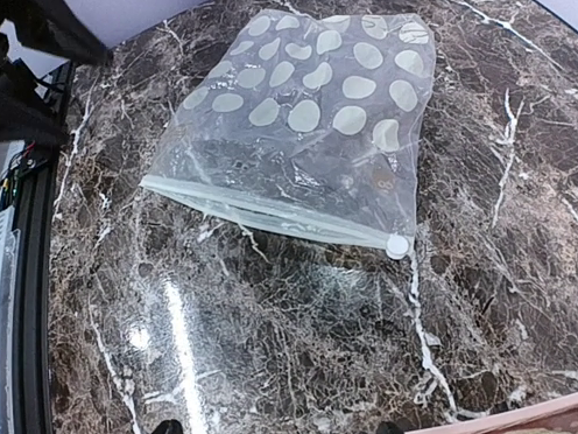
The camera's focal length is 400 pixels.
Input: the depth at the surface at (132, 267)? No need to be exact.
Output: 14 in
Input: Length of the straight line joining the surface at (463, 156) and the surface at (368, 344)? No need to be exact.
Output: 7 in
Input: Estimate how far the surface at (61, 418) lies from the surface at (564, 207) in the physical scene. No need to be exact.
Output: 19 in
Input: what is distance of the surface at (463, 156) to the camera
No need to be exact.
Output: 13 in
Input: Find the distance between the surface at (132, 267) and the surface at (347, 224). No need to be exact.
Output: 8 in
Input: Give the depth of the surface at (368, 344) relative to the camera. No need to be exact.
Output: 11 in
